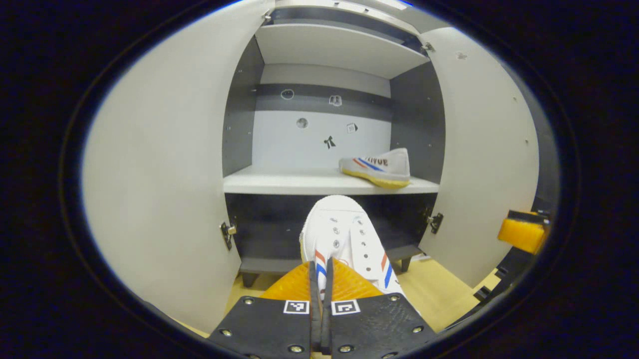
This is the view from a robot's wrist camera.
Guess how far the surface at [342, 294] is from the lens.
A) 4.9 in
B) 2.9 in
B
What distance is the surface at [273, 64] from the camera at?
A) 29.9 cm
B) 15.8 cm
A
